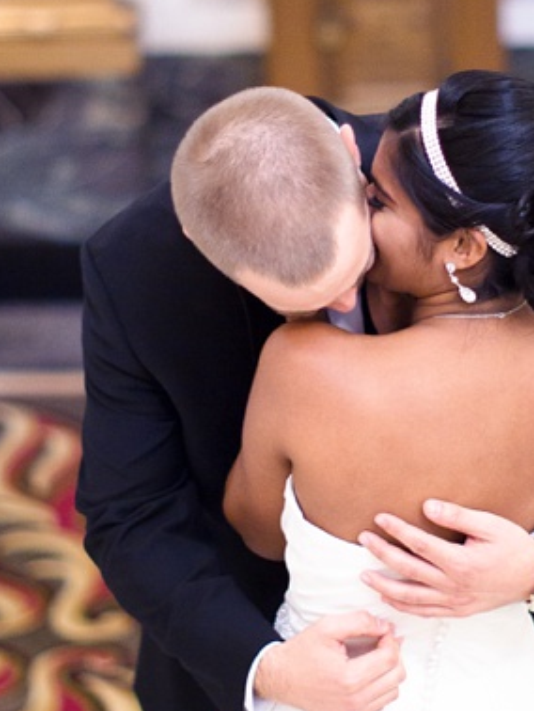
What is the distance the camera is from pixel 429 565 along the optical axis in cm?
207

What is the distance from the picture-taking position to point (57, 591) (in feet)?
16.0

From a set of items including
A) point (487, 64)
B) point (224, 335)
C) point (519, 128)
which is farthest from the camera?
point (487, 64)

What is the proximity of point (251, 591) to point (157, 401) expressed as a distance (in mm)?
294

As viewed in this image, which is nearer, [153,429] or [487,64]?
[153,429]

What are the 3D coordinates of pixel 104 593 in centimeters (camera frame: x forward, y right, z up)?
(487, -37, -55)

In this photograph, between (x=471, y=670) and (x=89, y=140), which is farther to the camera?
(x=89, y=140)

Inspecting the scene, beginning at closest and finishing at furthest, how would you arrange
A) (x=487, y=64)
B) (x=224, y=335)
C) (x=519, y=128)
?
(x=519, y=128), (x=224, y=335), (x=487, y=64)

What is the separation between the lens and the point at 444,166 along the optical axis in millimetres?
1975

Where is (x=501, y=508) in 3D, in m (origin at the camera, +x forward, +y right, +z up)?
(2.13, 0.24, -0.15)

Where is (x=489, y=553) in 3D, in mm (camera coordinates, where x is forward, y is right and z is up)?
(2083, 220, -196)

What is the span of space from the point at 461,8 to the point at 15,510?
8.19ft

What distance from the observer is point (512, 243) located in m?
2.00

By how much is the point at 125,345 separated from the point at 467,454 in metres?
0.47

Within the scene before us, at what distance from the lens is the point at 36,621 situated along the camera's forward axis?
4758 millimetres

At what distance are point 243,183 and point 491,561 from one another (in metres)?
0.47

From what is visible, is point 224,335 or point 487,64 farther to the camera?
point 487,64

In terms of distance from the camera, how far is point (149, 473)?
94.1 inches

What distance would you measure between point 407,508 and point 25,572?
3.01 meters

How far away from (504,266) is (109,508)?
0.59 meters

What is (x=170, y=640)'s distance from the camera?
228 centimetres

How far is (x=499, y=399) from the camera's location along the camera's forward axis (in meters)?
2.04

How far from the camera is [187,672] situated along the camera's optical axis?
2.60 meters
